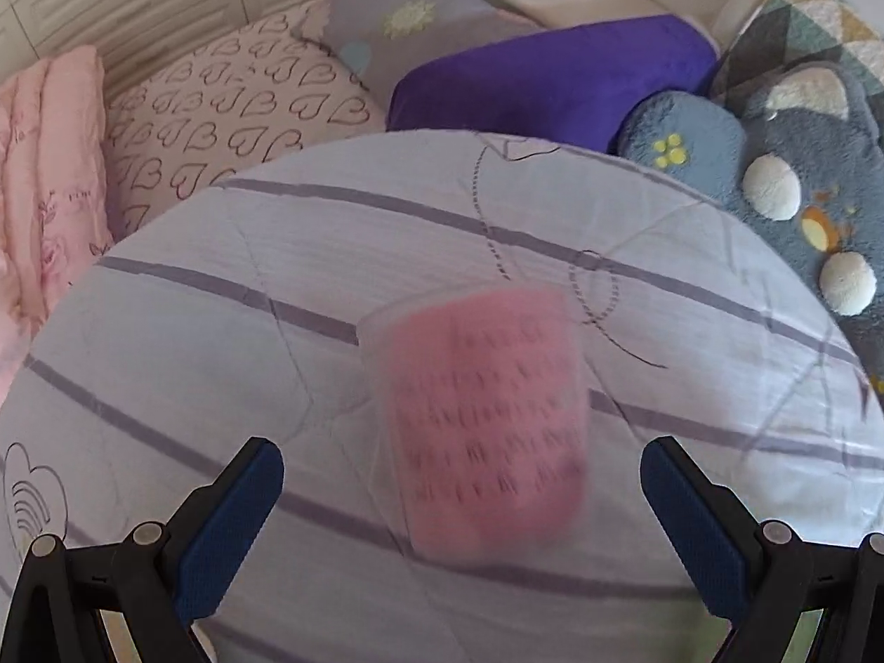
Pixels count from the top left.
A grasp on the pink translucent cup located at x=474, y=375 requires a jaw opening of about 2.2 in.
Looking at the grey plush bear located at x=797, y=140 and the pink translucent cup located at x=474, y=375, the camera sits closer to the pink translucent cup.
